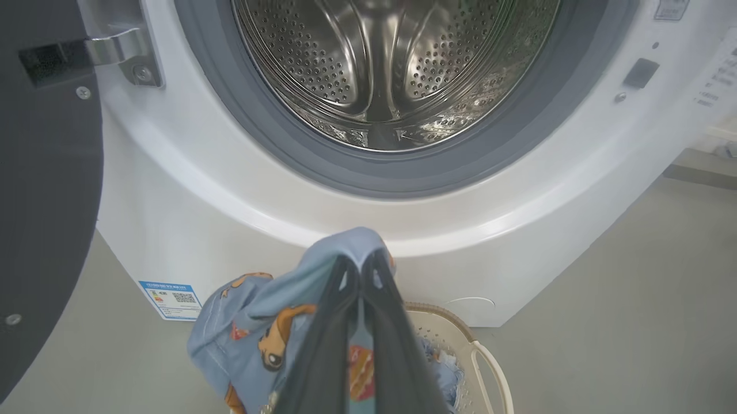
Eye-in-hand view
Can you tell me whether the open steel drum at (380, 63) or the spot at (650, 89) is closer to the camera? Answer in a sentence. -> It's the spot at (650, 89).
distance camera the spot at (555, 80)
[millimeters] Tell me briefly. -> Close to 237 mm.
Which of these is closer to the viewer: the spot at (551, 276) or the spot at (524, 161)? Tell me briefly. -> Closer: the spot at (524, 161)
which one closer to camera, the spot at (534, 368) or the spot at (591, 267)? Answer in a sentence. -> Pretty sure it's the spot at (534, 368).
